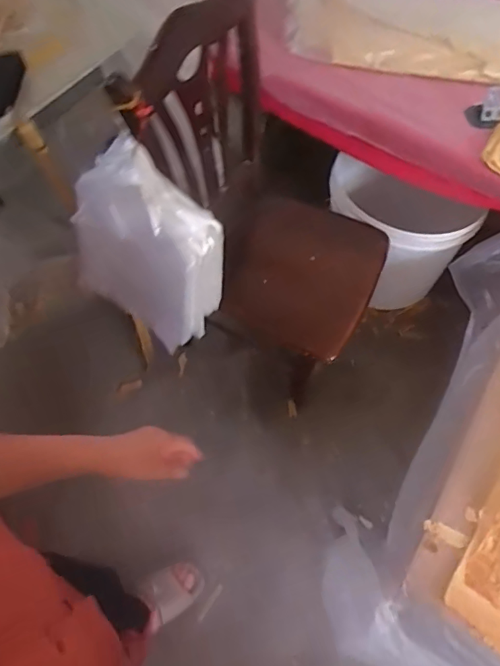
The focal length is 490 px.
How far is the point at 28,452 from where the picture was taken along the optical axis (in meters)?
0.531

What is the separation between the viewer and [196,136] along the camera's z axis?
1.038m

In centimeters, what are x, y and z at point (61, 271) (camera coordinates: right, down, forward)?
(-60.9, -20.0, 157.6)

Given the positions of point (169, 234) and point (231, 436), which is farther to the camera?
point (231, 436)

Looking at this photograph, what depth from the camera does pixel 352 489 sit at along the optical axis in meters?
1.457

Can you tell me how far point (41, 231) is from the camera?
1681 mm

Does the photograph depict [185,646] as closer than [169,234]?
No

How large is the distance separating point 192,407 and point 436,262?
862 millimetres

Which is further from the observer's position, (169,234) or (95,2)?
(95,2)

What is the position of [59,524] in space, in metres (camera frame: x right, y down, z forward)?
(-0.567, 0.569, 1.445)

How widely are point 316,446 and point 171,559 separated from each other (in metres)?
0.546

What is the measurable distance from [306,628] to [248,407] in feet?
2.035

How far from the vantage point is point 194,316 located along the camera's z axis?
111.7 centimetres

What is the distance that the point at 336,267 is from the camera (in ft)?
4.175

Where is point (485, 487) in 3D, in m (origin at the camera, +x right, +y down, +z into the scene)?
(0.447, 0.294, 0.926)

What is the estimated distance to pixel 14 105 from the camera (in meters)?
1.088

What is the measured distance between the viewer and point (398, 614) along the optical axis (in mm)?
877

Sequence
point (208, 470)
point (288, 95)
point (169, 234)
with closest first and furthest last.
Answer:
point (169, 234)
point (288, 95)
point (208, 470)

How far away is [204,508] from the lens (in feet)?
4.918

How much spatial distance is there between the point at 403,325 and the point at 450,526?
84.0 centimetres

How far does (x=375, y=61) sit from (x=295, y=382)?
0.932 m

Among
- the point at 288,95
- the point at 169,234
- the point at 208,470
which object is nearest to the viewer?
the point at 169,234

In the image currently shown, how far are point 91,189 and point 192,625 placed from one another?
45.07 inches
